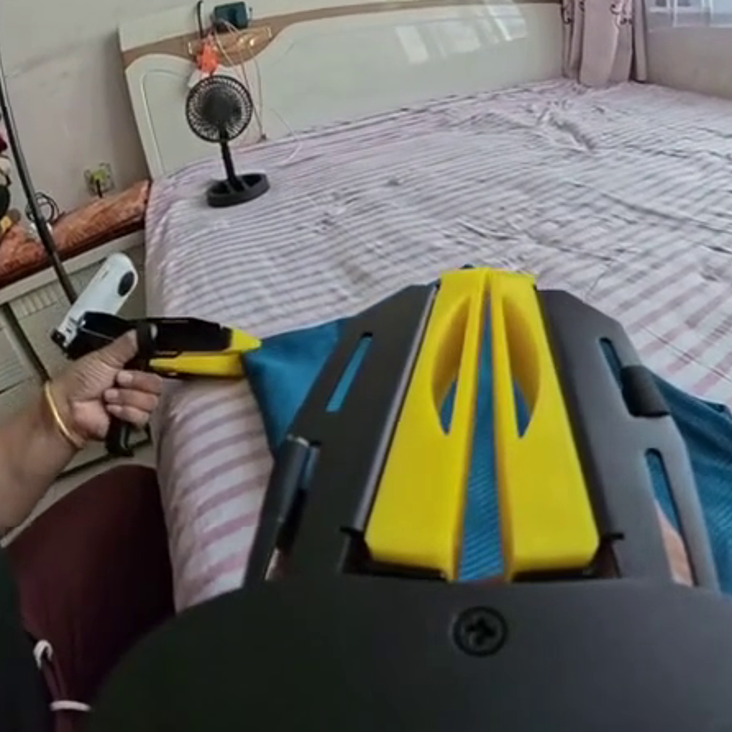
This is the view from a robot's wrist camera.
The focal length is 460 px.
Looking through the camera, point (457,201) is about 44 inches away.
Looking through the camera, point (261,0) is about 65 inches away.
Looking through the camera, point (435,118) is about 73 inches away.
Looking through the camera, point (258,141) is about 76 inches away.
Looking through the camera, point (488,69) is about 84 inches away.
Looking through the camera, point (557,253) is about 32 inches away.
